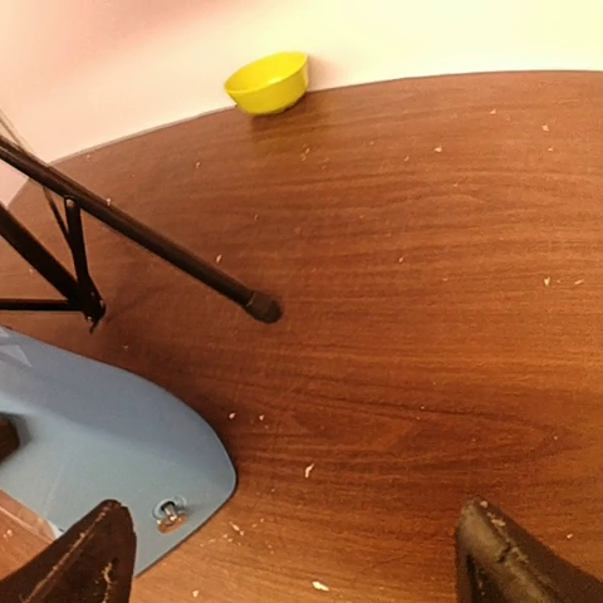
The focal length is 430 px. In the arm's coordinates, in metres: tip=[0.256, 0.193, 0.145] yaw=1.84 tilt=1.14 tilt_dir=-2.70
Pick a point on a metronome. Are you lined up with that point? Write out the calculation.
Metronome: pixel (65, 413)
Where the gripper would land if lowered straight down: (386, 559)
Gap right in the picture ≈ -0.111 m
Gap up in the picture ≈ 0.051 m
Picture right, in the arm's axes = (cos(yaw), sin(yaw)) = (cos(1.84), sin(1.84)) = (-0.266, 0.964)
Picture up, in the arm's axes = (-sin(yaw), cos(yaw)) = (-0.964, -0.266)
Move = gap right × picture right + gap up × picture up = -0.111 × (-0.266, 0.964) + 0.051 × (-0.964, -0.266) = (-0.020, -0.121) m
New position = tip + move = (0.256, 0.193) + (-0.020, -0.121) = (0.236, 0.072) m
Distance to move = √((-0.020)² + (-0.121)²) = 0.123 m
Lined up (within 0.02 m)? 0.123 ≥ 0.02, so no
